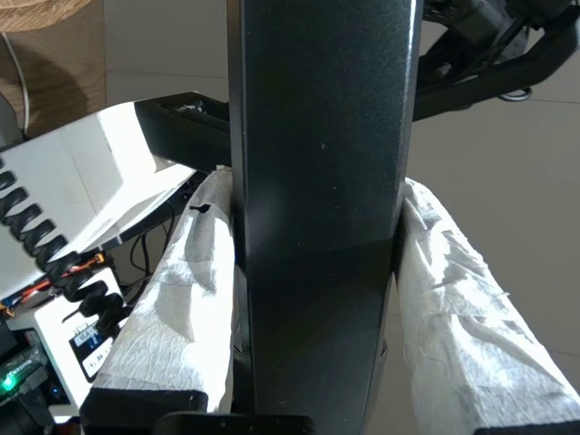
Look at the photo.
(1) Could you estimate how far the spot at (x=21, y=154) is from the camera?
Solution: approximately 38.5 centimeters
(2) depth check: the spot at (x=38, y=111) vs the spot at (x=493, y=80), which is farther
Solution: the spot at (x=38, y=111)
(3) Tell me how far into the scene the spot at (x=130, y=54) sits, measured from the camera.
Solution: approximately 120.9 centimeters
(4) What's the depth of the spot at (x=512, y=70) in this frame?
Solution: approximately 28.5 centimeters
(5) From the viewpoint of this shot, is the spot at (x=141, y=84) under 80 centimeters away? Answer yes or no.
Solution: no
